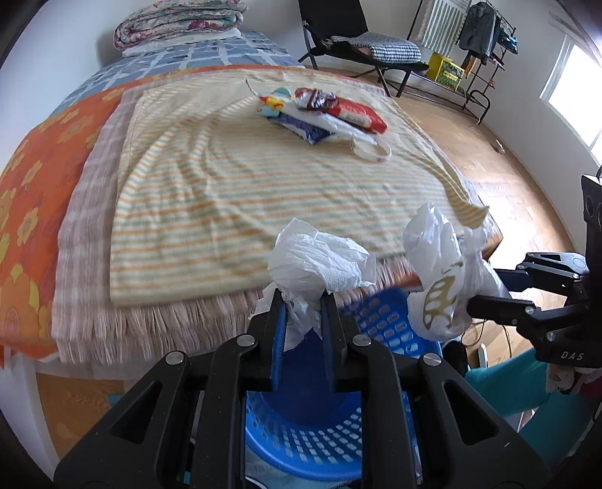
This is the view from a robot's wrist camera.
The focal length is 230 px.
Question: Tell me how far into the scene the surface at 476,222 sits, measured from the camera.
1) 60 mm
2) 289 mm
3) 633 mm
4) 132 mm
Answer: 2)

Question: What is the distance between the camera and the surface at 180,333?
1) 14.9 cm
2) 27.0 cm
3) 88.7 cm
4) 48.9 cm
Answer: 1)

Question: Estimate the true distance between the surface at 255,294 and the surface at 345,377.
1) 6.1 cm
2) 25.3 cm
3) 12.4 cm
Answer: 3)

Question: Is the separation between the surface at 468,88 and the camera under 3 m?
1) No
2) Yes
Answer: 2)

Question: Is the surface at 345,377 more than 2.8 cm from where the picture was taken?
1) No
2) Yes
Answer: 2)

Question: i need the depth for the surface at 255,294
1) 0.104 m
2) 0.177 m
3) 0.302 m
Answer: 2)

